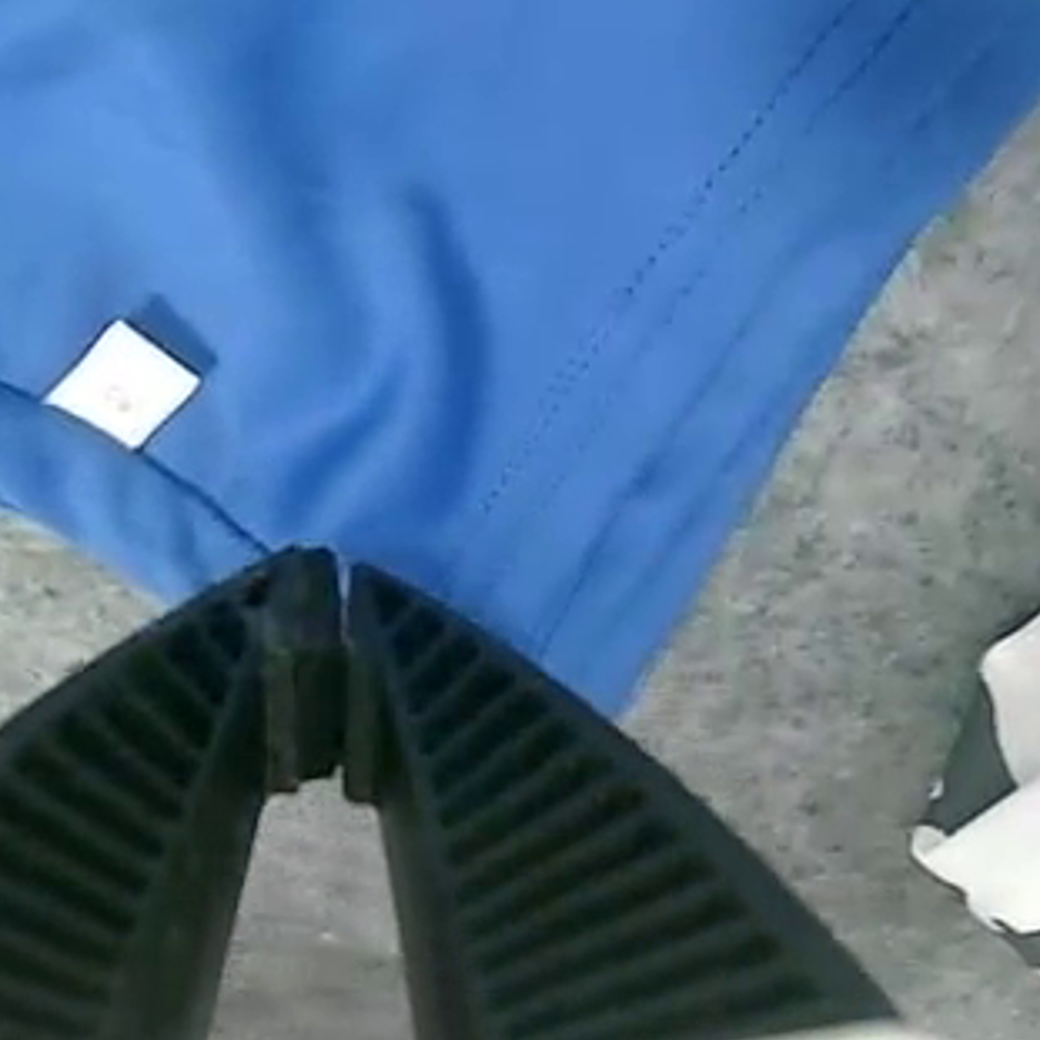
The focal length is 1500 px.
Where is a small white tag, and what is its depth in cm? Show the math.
Location: (125, 386)
Edges: (87, 355), (163, 426)
Size in pixels = √((163 − 87)² + (426 − 355)²) = 104 px
True size ≈ 1.5 cm
Distance from the camera = focal length × true size ÷ size in pixels = 1500 × 1.5 ÷ 104 = 21.6 cm
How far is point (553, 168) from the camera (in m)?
0.212
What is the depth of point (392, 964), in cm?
26.7
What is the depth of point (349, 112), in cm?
20.6
